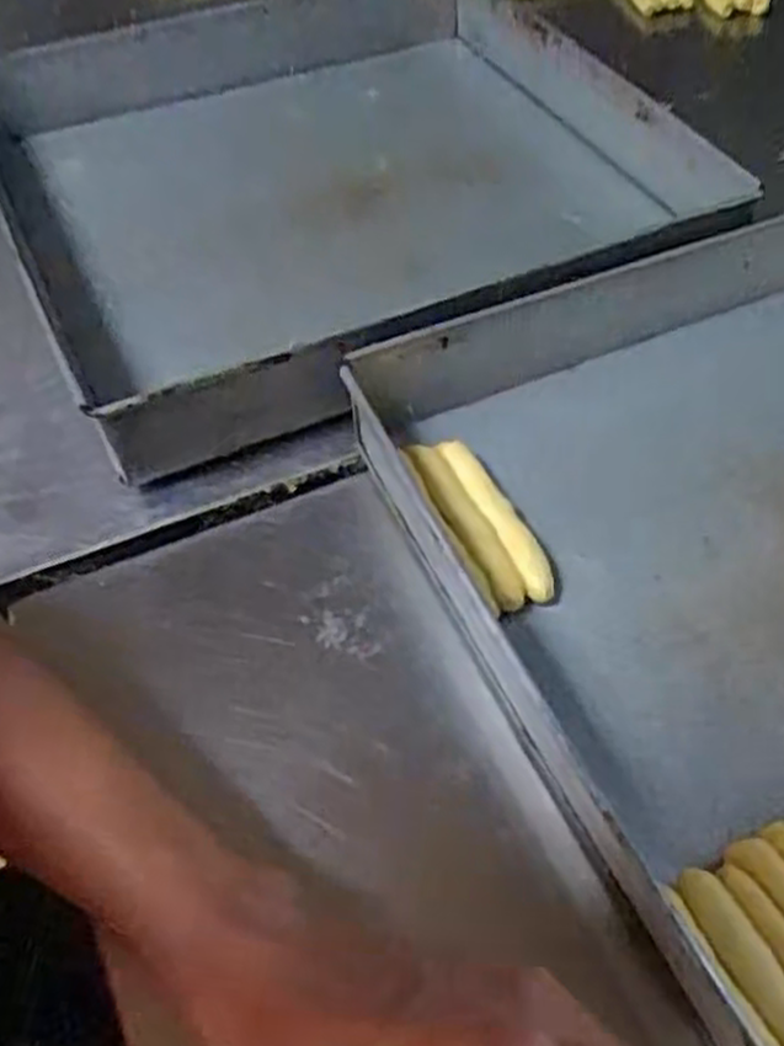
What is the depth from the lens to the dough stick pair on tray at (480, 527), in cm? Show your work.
Edge pixels: (444, 441), (536, 604)
True size across the line of sight ≈ 9.1 cm
Size in the image = √((536 - 444)² + (604 - 441)²) = 187 px
Focal length ≈ 980 px
Distance from the camera = focal length · true size / size in the image = 980 · 9.1 / 187 = 47.7 cm
